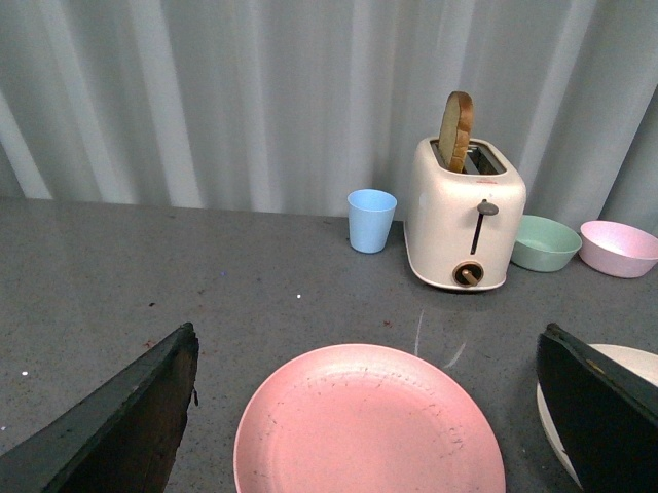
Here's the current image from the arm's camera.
Seen from the camera, the table at (155, 267) lies at a depth of 618 millimeters.
The camera sees pixel (209, 74) at a depth of 676 millimeters.
Comparing the pink plate at (370, 425) and pixel (408, 298), the more distant object is pixel (408, 298).
The camera is separated from pixel (498, 185) by 501 millimeters.
